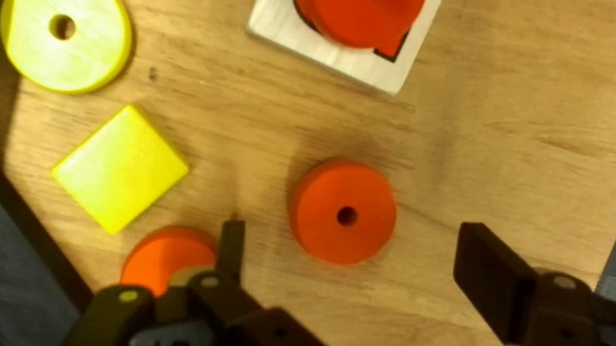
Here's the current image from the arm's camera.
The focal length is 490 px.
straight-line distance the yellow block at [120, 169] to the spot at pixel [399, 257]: 10.8 cm.
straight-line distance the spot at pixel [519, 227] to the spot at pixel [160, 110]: 14.3 cm.
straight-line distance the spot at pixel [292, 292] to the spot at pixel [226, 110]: 7.3 cm.
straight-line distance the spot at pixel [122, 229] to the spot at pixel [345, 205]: 7.8 cm.
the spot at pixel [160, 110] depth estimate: 16.1 cm.
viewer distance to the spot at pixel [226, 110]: 16.6 cm.
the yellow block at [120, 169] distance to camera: 14.7 cm.
